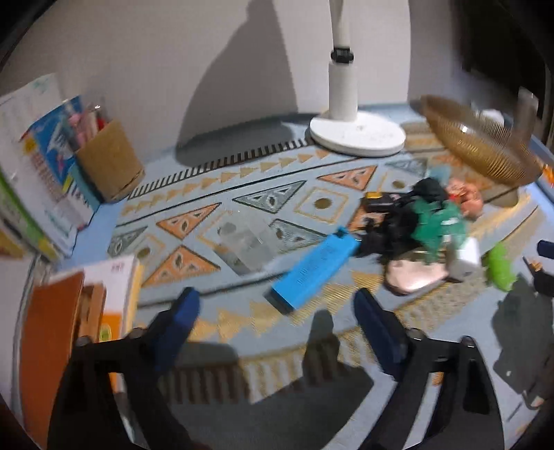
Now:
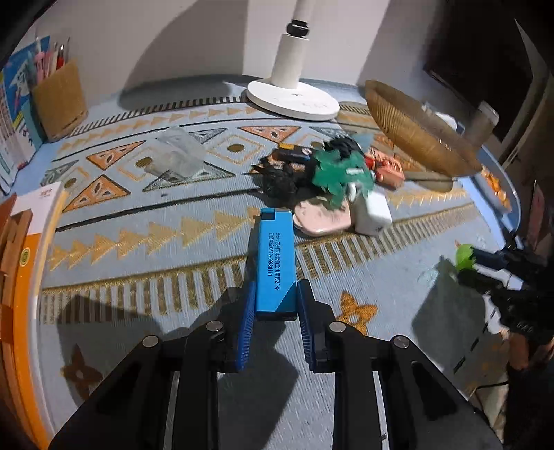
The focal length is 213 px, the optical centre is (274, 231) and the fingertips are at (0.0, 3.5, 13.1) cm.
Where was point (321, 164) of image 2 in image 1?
[420, 219]
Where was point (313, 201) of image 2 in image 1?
[409, 256]
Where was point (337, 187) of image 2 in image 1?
[435, 241]
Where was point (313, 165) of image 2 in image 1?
[409, 217]
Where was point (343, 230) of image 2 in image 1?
[439, 281]
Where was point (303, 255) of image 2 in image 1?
[410, 317]
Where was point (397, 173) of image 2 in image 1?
[477, 201]
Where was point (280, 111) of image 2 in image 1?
[351, 151]
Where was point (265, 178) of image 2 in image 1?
[364, 237]
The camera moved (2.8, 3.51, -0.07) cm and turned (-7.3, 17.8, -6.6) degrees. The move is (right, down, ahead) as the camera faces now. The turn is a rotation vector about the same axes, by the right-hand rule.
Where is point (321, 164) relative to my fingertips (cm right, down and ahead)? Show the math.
Match in image 1: (420, 219)
Lens distortion: too large to triangulate
Depth by eye ≈ 15.0 cm
Right of the camera ≈ 3.5 cm
Down from the camera ≈ -4.9 cm
From the fingertips = (right, down, depth) - fingertips = (3.5, -4.9, 15.0) - (0.0, 3.5, 13.1) = (3.5, -8.4, 1.9) cm
Between the fingers? no
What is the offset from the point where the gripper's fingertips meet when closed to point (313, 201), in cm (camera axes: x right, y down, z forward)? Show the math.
Match in image 1: (409, 256)
Lens distortion: too large to triangulate
Depth by eye ≈ 17.0 cm
Right of the camera = (x - centre x) · depth / focal length = (313 - 274) · 17.0 / 213 = 3.1 cm
Down from the camera = (y - centre y) · depth / focal length = (201 - 231) · 17.0 / 213 = -2.4 cm
From the fingertips = (right, down, depth) - fingertips = (3.1, -2.4, 17.0) - (0.0, 3.5, 13.1) = (3.1, -5.9, 3.9) cm
Between the fingers? no
